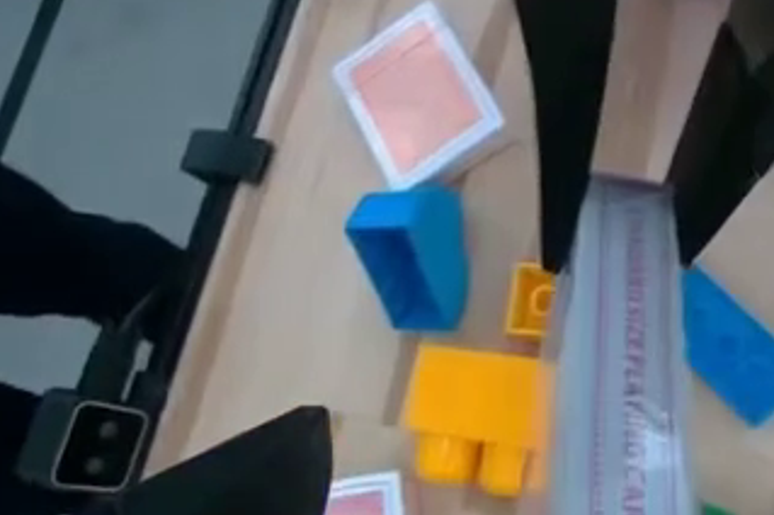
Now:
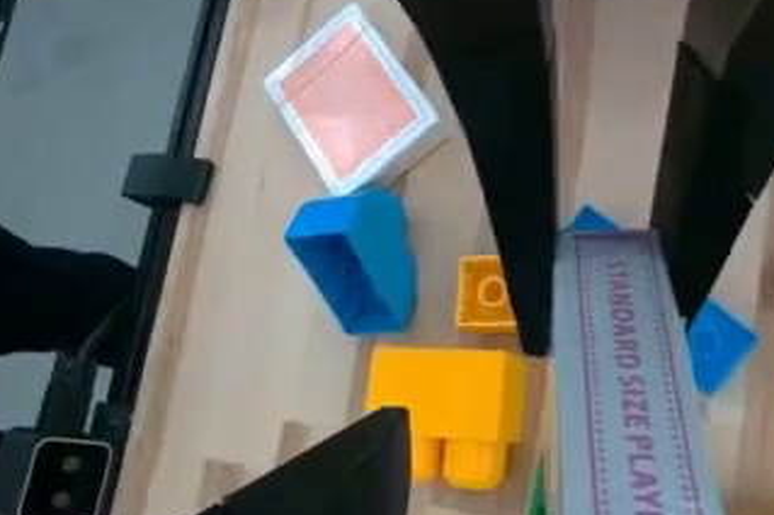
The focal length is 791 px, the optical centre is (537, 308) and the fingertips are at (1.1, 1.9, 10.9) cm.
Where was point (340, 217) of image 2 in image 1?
[400, 211]
